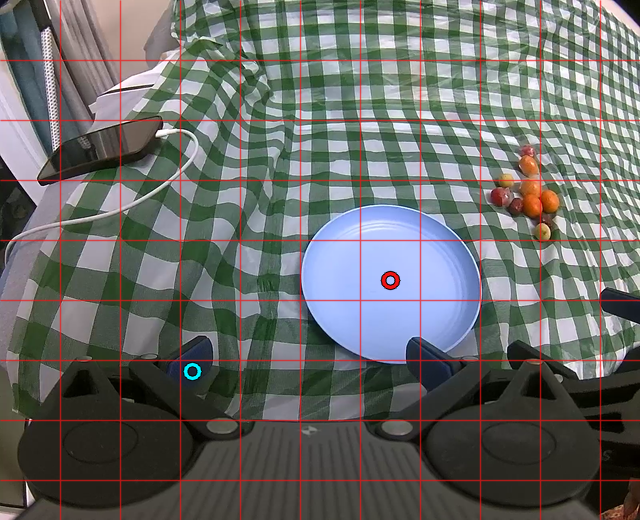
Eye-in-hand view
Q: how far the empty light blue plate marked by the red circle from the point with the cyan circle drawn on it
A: ~25.6 cm
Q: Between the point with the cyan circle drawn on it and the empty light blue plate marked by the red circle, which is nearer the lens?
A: The point with the cyan circle drawn on it
